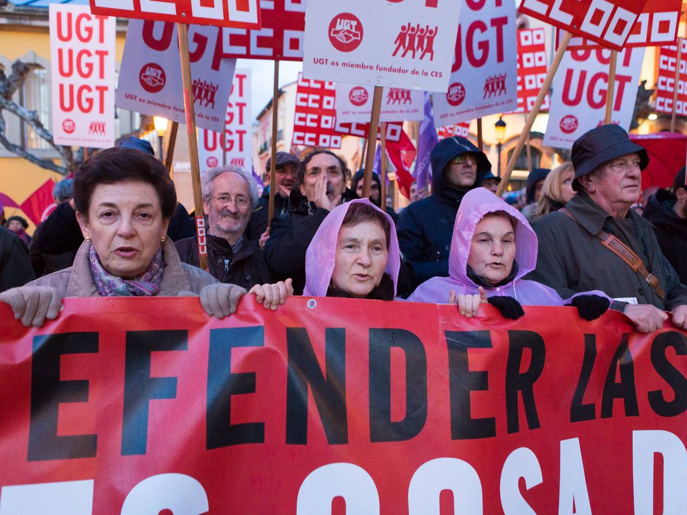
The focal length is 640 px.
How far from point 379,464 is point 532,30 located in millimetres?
7806

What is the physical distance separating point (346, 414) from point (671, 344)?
1467 millimetres

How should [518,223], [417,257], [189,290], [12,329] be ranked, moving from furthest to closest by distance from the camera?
[417,257]
[518,223]
[189,290]
[12,329]

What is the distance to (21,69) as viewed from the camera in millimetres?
17524

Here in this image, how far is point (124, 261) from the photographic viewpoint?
2.24 meters

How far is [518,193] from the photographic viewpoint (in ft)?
27.4

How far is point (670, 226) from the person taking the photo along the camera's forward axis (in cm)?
458

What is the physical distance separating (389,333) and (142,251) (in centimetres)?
94

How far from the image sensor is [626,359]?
2.65 metres

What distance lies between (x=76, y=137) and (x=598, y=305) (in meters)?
5.90

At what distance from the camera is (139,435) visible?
2071mm

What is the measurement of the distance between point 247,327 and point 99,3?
1705 millimetres

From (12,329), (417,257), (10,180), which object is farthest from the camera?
(10,180)

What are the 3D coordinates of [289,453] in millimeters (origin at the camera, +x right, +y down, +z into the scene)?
(-182, 660, 2156)

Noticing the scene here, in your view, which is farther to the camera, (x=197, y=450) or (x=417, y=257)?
(x=417, y=257)

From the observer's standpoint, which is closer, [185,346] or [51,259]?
[185,346]

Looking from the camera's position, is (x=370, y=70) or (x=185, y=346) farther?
(x=370, y=70)

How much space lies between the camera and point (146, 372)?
2.14 metres

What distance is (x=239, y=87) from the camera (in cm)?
876

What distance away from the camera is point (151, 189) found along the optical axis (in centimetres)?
232

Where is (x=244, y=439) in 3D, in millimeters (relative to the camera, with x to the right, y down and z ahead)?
(-333, 612, 2151)

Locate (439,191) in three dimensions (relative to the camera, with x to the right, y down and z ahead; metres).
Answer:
(0.63, -0.43, 4.21)

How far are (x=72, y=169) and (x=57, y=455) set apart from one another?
1411 cm
